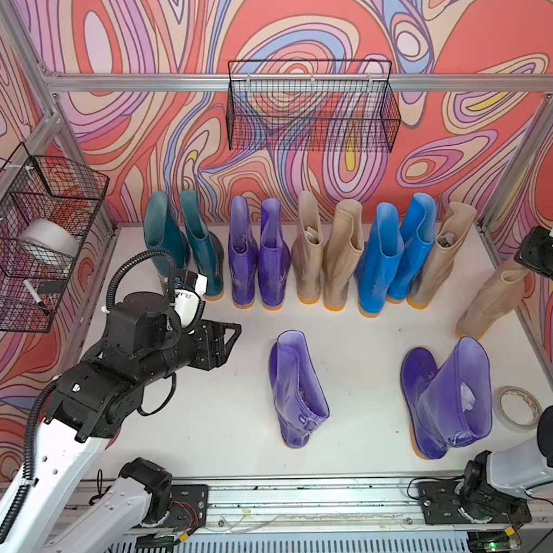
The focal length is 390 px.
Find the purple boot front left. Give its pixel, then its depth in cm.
(304, 404), 60.6 cm
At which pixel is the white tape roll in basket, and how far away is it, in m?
(44, 233), 0.756 m
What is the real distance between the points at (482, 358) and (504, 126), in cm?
65.9
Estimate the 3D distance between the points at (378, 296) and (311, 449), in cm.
37.8
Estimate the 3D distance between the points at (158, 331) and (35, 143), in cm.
63.5
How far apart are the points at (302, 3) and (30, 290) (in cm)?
79.2
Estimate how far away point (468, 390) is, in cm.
68.4
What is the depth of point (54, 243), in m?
0.74
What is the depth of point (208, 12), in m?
0.83
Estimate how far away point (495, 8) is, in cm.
81.8
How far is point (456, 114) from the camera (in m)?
1.01
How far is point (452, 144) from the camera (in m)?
1.05
